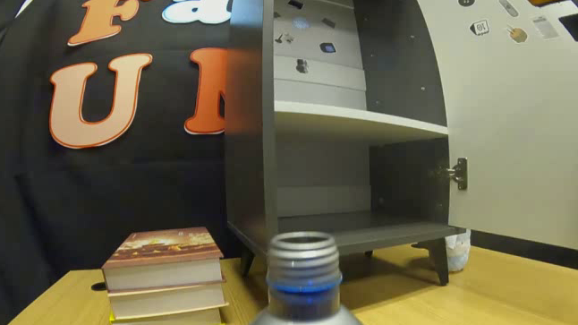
Measured from the camera, the spot at <466, 60> is 16.5 inches away.
In the real scene, the spot at <478, 185> and the spot at <62, 322> are separated by 28.7 inches, point to point.
The spot at <478, 185> lies at roughly 15.6 inches from the camera.
Comparing the spot at <516, 235> with the spot at <449, 268>, the object at greater depth is the spot at <449, 268>.
